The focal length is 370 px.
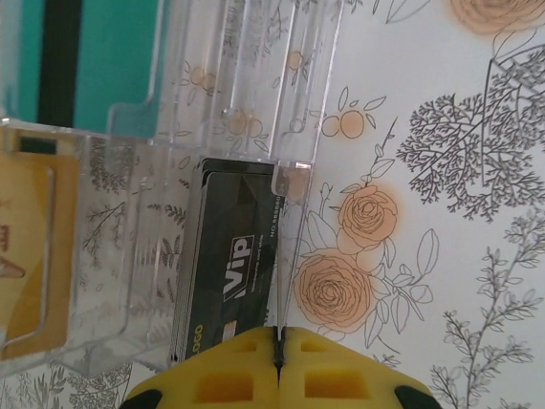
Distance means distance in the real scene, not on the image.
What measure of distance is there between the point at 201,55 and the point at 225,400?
180 millimetres

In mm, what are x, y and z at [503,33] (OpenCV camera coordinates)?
(90, -67, 146)

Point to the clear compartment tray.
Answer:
[240, 67]

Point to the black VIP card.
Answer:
(225,278)

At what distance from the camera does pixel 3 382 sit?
311mm

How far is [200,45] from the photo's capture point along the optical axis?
20.3 cm

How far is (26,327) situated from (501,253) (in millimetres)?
198

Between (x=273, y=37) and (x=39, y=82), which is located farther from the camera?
(x=273, y=37)

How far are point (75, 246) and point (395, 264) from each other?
14.1 centimetres

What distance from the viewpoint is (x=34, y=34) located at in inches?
4.69

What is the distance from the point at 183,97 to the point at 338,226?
0.371 ft

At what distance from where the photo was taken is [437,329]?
0.535ft

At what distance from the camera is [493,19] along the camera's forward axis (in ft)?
0.481

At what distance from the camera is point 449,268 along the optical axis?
0.159 m

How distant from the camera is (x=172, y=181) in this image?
218 mm

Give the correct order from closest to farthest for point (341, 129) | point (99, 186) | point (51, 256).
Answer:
point (51, 256), point (341, 129), point (99, 186)

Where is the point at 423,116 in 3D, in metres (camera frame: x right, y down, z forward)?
(0.065, -0.038, 0.160)

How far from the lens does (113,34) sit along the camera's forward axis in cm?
13.6

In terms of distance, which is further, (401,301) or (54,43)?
(401,301)
